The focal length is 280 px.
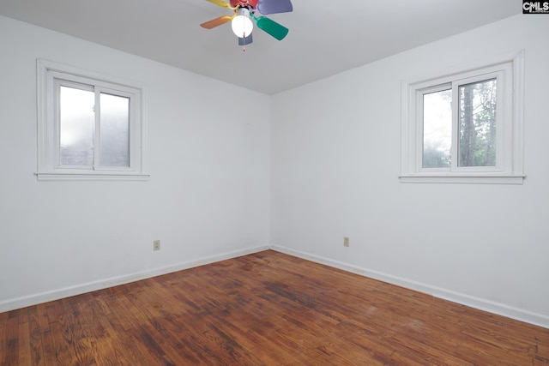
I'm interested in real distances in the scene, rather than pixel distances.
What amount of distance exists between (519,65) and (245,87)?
3153 mm

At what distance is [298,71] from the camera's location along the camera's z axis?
353 centimetres

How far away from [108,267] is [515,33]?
14.5 ft

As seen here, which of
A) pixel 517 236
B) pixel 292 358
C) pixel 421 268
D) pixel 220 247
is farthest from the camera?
pixel 220 247

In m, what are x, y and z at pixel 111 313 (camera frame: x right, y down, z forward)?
(-1.40, 1.12, 2.36)

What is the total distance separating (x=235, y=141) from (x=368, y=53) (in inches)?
83.4

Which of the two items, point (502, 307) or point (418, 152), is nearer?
point (502, 307)

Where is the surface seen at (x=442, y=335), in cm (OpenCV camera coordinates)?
(124, 113, 203)

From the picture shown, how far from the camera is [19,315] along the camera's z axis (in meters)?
2.32

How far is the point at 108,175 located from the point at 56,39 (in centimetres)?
136

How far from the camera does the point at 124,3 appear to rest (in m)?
2.18

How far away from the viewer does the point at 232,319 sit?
2.27m

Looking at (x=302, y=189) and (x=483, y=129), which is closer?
(x=483, y=129)

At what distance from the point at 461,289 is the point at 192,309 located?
8.16 feet

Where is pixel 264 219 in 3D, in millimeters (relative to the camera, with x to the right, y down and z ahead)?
(-163, 609, 4539)

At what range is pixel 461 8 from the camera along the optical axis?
221 centimetres

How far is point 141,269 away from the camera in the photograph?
318cm

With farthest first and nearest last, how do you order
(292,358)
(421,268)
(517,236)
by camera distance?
(421,268)
(517,236)
(292,358)

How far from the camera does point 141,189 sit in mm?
3184

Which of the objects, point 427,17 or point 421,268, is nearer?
point 427,17

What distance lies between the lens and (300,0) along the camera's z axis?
83.9 inches

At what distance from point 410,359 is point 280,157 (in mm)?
3170

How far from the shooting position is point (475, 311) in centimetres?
241
